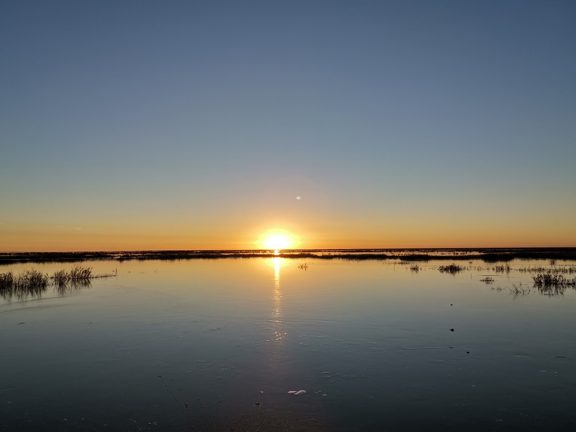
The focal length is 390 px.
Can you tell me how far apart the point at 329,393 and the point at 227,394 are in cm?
224

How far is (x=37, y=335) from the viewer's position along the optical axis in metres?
14.2

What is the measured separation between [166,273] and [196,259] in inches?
1212

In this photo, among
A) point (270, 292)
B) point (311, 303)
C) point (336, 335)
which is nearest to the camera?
point (336, 335)

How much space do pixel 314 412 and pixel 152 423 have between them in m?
3.06

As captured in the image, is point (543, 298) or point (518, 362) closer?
point (518, 362)

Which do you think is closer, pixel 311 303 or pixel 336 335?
pixel 336 335

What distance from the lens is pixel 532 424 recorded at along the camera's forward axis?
7055 millimetres

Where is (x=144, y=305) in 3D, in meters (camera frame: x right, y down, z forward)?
(-7.66, 4.77, 20.42)

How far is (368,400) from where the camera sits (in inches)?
317

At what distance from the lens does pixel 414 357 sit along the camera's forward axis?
10.9 metres

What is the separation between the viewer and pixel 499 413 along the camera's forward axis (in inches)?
296

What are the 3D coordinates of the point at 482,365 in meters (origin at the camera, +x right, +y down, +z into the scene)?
(5.20, 4.00, 10.34)

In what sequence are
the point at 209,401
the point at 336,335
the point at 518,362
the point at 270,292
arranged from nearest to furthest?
the point at 209,401 → the point at 518,362 → the point at 336,335 → the point at 270,292

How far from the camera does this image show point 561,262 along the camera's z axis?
48.7 m

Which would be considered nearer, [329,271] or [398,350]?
[398,350]

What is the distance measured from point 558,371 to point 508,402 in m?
2.92

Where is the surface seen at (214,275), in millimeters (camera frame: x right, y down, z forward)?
(-6906, 5694, 36348)

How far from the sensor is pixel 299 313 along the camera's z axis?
57.0 ft

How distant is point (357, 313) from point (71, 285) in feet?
78.1

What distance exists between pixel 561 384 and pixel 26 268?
5396cm

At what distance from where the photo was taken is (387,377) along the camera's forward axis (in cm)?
940

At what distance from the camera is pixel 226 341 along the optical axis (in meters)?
12.8
